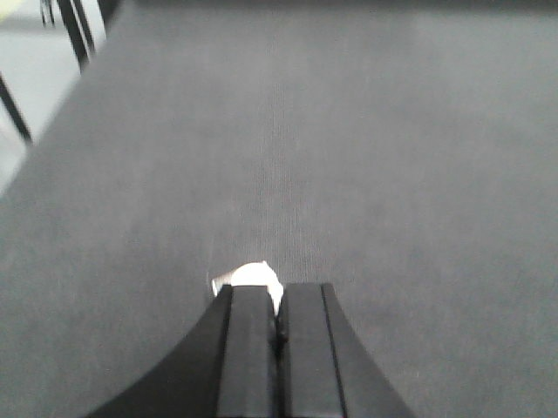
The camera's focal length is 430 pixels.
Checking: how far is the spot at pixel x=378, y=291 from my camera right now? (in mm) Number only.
386

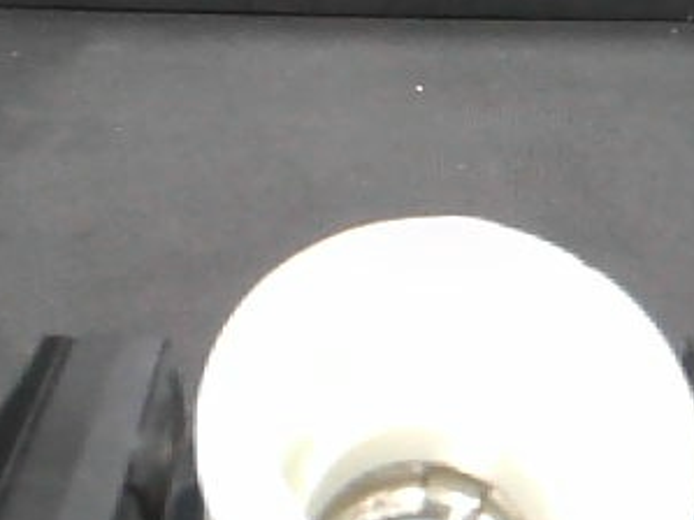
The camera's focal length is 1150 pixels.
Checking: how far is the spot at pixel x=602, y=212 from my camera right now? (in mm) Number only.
677

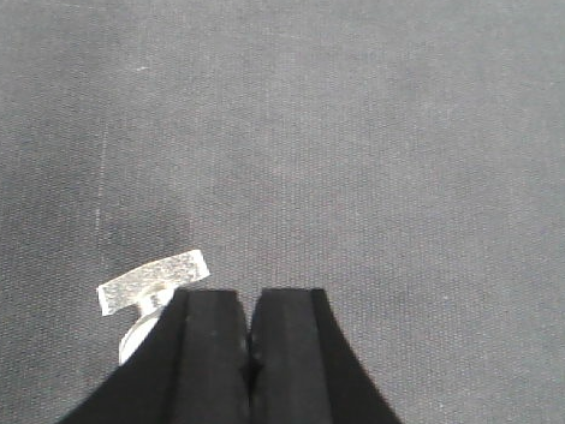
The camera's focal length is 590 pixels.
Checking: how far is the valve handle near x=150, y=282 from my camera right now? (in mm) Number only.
263

